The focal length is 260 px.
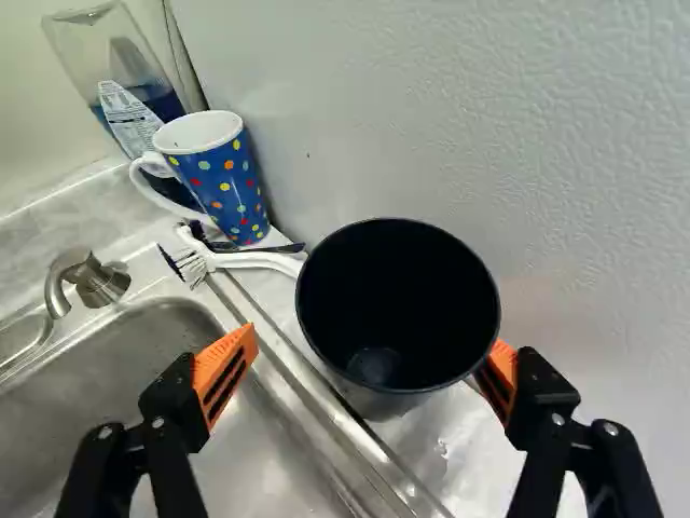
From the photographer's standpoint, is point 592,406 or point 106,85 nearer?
point 592,406

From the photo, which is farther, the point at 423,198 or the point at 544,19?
the point at 423,198

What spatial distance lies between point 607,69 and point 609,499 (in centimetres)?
13.9

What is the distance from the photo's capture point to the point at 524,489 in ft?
0.266

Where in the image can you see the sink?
[65, 432]

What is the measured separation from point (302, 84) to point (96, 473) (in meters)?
0.231

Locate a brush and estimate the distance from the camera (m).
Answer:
[253, 259], 0.314 m

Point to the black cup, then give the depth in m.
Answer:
(399,302), 0.186 m

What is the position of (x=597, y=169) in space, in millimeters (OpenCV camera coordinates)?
(90, -37, 93)

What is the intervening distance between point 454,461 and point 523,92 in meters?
0.254

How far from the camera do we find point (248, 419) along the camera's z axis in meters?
0.242

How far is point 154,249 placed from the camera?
1.175 feet

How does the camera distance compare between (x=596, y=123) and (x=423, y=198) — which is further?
(x=423, y=198)

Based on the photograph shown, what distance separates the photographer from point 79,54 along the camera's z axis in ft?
0.761

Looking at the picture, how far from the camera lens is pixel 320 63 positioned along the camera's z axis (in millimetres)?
159

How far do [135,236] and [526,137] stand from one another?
47.8 centimetres

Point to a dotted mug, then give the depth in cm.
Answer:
(226, 183), 27.7 cm

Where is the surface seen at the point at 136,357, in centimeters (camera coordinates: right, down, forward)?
(-28.7, 11.6, 33.2)

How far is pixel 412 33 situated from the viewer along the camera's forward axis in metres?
0.112

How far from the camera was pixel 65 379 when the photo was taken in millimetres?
283

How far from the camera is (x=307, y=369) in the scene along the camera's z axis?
25.7cm
